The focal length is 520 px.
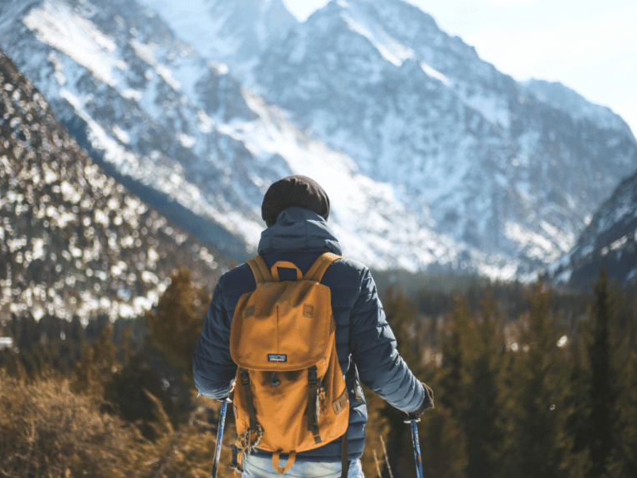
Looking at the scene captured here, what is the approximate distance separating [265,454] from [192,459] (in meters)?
4.51

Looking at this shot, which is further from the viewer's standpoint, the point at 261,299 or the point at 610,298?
the point at 610,298

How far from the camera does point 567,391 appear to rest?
67.5ft

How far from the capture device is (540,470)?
19873 mm

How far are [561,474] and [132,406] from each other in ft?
71.4

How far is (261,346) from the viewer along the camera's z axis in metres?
2.74

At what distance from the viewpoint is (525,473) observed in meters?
20.2

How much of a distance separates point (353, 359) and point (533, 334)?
19828mm

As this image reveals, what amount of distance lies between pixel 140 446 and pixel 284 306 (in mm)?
5543

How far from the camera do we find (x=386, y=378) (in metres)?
3.04

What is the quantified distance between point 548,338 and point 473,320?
9908 millimetres

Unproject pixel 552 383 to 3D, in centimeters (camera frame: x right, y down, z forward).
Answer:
(890, 552, 2034)

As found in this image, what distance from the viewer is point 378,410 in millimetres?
18868

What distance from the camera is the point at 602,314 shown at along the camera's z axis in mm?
20867

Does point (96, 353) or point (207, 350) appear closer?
point (207, 350)

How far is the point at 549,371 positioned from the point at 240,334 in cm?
2055

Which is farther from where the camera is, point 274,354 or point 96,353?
point 96,353

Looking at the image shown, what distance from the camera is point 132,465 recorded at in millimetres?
6712

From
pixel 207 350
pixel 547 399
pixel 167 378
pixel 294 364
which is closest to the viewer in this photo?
pixel 294 364

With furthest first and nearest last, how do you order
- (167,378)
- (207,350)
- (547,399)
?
(167,378), (547,399), (207,350)

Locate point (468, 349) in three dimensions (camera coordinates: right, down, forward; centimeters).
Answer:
(707, 526, 2514)

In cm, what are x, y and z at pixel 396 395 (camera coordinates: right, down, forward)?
(46, 94, 316)

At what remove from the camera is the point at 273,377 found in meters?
2.75
